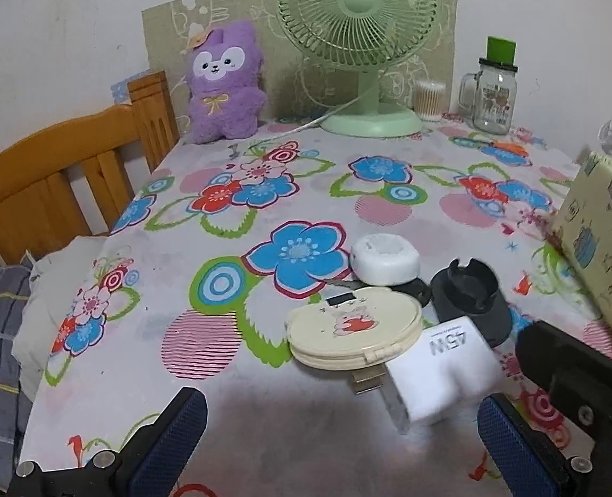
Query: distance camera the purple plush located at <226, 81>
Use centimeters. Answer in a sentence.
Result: The range from the camera to the purple plush located at <226, 81> is 47.2 cm.
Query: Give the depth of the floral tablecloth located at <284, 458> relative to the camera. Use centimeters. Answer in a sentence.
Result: The floral tablecloth located at <284, 458> has a depth from the camera of 13.5 cm.
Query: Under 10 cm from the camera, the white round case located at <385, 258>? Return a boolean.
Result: false
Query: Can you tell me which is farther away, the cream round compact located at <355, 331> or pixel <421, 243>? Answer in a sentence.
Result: Checking the cream round compact located at <355, 331> against pixel <421, 243>, the farther from the camera turns out to be pixel <421, 243>.
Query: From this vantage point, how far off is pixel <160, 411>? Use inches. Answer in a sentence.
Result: Relative to the camera, pixel <160, 411> sits at a depth of 6.3 in.
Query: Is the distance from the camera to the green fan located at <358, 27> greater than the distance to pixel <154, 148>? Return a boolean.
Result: false
